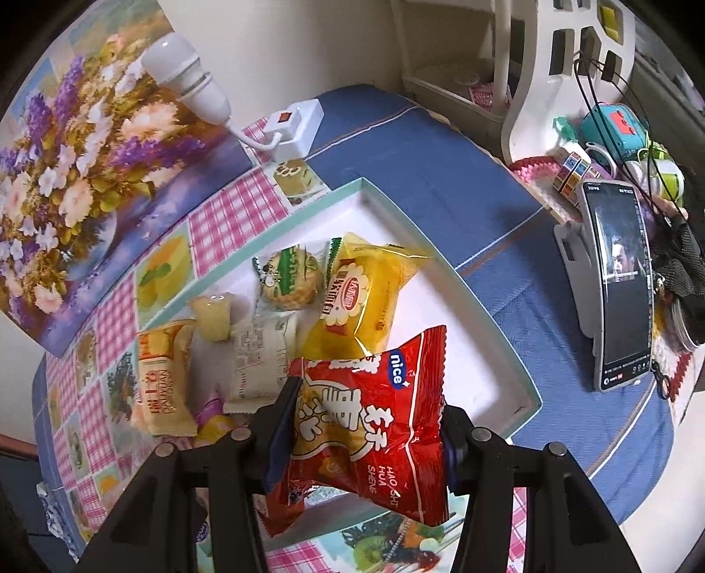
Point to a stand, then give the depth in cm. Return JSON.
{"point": [579, 283], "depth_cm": 17.8}

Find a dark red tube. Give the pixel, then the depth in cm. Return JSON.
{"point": null, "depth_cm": null}

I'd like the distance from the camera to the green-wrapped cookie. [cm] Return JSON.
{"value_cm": 20.7}

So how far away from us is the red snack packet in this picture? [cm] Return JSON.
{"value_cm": 8.0}

